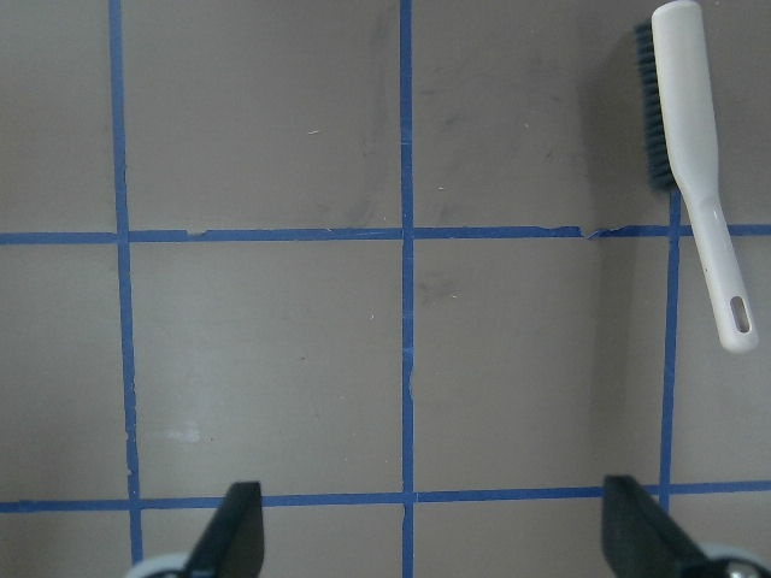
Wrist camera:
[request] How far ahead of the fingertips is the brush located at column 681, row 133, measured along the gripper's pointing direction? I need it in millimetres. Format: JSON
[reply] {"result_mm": 295}
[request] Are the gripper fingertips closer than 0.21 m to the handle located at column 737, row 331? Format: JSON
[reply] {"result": false}
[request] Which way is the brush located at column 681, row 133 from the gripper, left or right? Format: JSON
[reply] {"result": "right"}
